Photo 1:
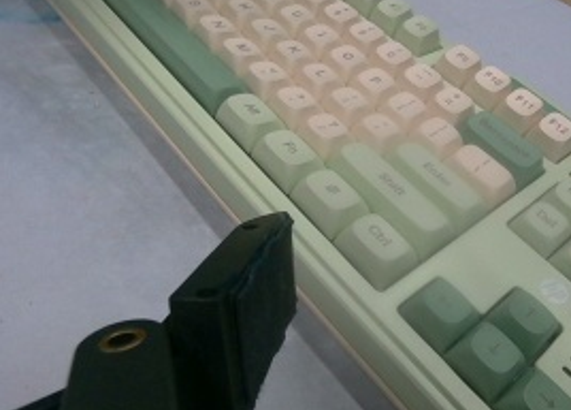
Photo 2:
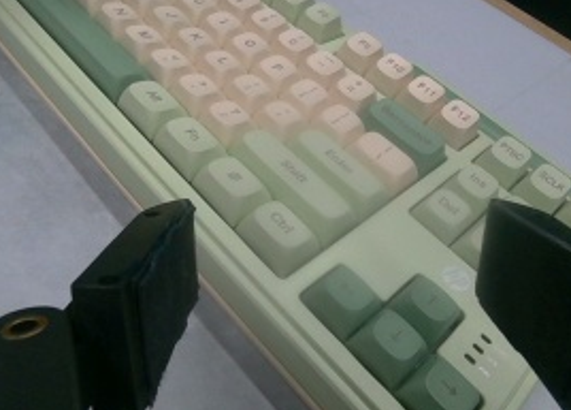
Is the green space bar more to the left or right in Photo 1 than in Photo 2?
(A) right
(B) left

A

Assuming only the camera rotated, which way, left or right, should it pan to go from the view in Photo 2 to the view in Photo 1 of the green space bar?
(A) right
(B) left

B

